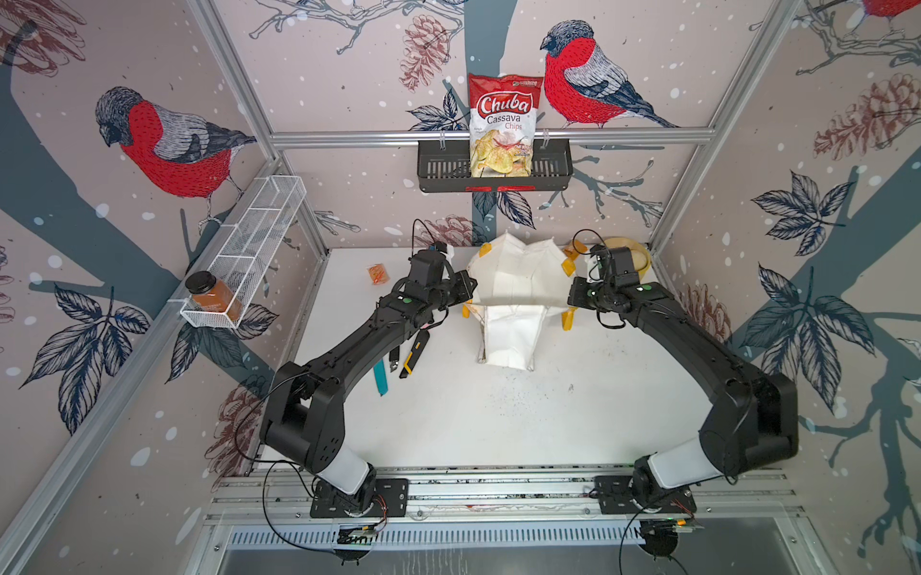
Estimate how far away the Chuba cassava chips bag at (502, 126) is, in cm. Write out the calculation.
Opposite edges: (469, 126), (534, 126)
True size: about 16.4 cm
Size in the image = 534 - 469 = 65 px
Focal length: about 350 px
Distance from the camera = focal length * true size / size in the image = 350 * 16.4 / 65 = 88.3 cm
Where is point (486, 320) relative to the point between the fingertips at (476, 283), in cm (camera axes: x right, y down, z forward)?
2.0, 8.2, -7.3
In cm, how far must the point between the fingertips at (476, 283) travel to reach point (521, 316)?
14.0
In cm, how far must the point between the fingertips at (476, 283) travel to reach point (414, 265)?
23.6
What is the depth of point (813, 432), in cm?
70.7
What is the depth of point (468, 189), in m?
0.912
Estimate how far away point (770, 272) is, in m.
0.798
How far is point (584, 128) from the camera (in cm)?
96.9
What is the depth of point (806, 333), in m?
0.718
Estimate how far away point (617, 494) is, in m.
0.741
